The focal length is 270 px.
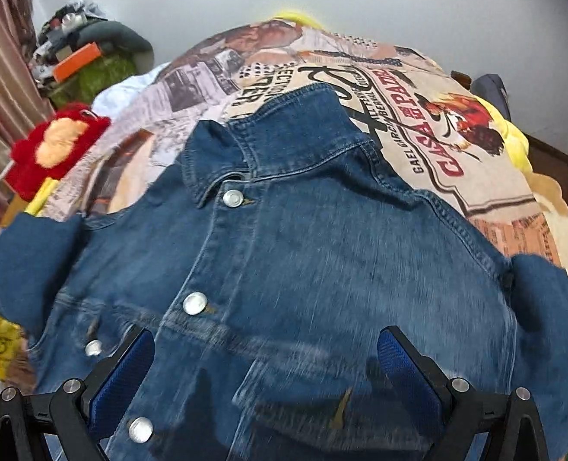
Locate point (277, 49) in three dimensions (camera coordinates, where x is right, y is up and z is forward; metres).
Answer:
(-0.006, 0.403, 0.490)

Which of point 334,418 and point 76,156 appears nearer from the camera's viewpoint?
point 334,418

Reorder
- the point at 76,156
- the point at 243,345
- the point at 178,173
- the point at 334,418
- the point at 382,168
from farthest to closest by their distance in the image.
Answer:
the point at 76,156, the point at 178,173, the point at 382,168, the point at 243,345, the point at 334,418

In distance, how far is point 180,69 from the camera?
0.510m

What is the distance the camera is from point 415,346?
0.485ft

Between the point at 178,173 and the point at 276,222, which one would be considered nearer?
the point at 276,222

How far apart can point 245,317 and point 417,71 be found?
0.547 meters

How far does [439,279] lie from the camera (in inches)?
6.96

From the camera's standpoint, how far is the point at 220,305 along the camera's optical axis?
7.19 inches

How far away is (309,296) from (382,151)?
0.551 feet

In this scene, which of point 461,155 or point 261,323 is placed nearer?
point 261,323

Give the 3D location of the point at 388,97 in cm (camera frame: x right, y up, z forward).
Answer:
(14.5, 18.3, 31.2)

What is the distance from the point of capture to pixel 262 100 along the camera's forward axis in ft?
1.045

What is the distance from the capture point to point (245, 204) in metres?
0.232

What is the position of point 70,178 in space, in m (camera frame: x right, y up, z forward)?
(-0.383, 0.105, 0.361)

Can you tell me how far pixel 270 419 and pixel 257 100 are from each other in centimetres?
34.6

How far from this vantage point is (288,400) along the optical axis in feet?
0.435

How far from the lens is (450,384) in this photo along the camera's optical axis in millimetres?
64

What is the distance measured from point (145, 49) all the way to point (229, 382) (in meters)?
1.850

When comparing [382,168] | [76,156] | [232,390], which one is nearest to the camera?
[232,390]

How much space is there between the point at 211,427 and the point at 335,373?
0.275 ft

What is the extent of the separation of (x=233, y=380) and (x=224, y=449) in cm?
4.8

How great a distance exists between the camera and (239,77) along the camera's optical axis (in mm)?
481
